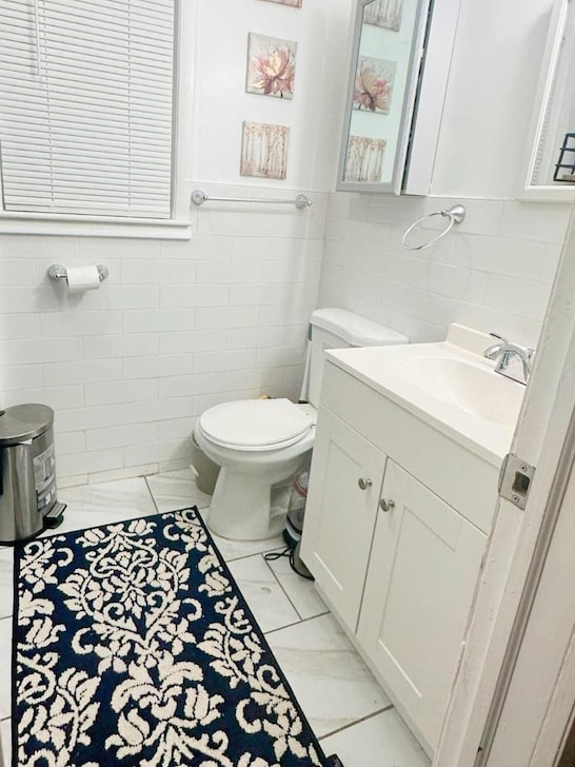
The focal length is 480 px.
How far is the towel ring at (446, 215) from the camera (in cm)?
152.6
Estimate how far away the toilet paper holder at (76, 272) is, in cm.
178.2
